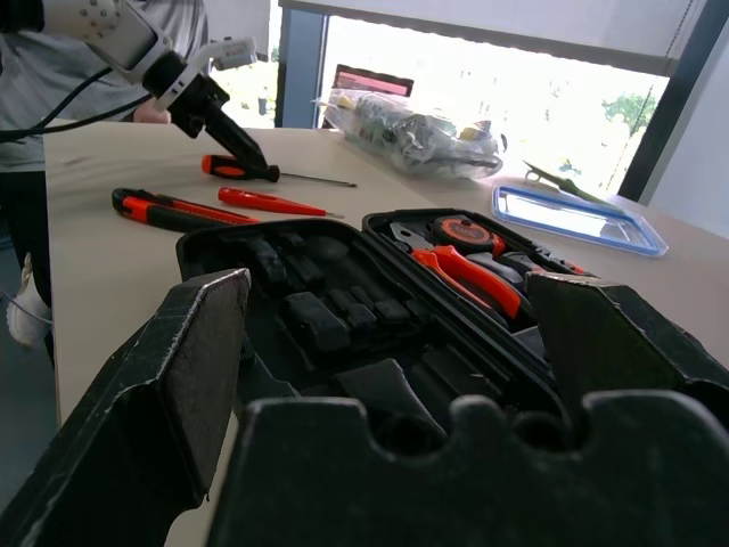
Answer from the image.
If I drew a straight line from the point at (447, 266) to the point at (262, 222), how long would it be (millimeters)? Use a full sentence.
Going straight from the point at (447, 266) to the point at (262, 222) covers 147 mm.

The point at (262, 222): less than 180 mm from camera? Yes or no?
no

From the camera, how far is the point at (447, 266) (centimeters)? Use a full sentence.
In camera coordinates, the point at (447, 266) has a depth of 34.8 cm.

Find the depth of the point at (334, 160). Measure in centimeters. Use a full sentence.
The point at (334, 160) sits 66.7 cm from the camera.

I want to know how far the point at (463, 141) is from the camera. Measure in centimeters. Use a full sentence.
The distance between the lens and the point at (463, 141) is 61.1 cm.

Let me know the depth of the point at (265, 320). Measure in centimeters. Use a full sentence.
The camera sees the point at (265, 320) at a depth of 27.5 cm.

